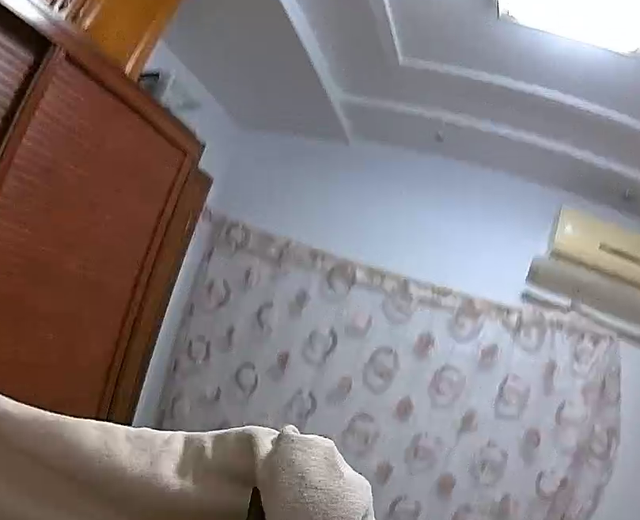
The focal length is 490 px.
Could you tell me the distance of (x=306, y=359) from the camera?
2356 mm

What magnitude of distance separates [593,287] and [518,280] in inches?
14.62

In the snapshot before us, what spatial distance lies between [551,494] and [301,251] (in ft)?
5.59

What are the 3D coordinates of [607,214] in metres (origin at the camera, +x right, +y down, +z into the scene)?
(1.455, -0.312, 2.216)

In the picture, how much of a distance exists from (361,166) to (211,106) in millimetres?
888

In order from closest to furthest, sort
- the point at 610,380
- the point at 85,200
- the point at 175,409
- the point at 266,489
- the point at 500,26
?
the point at 266,489 → the point at 85,200 → the point at 500,26 → the point at 610,380 → the point at 175,409

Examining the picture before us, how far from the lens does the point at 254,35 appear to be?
2.05 m

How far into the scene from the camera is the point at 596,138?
6.094 ft

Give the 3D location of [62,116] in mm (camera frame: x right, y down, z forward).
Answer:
(-720, -452, 1244)

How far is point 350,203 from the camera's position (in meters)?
2.55

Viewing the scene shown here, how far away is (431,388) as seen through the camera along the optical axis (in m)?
2.19

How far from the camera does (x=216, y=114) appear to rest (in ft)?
8.77

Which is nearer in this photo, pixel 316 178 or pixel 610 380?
pixel 610 380

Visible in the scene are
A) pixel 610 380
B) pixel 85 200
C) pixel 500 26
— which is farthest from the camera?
pixel 610 380

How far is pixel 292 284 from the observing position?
2475mm

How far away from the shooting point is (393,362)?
2267 millimetres

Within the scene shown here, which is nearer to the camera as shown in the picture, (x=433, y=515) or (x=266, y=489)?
(x=266, y=489)

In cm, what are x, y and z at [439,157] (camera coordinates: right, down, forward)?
(62.0, -56.1, 252.0)

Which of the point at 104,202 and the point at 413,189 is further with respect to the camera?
the point at 413,189

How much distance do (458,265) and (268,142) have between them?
4.146 feet

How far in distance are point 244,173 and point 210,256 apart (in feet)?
1.68

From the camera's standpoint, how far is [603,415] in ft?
6.36

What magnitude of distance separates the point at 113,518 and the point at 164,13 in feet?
6.79
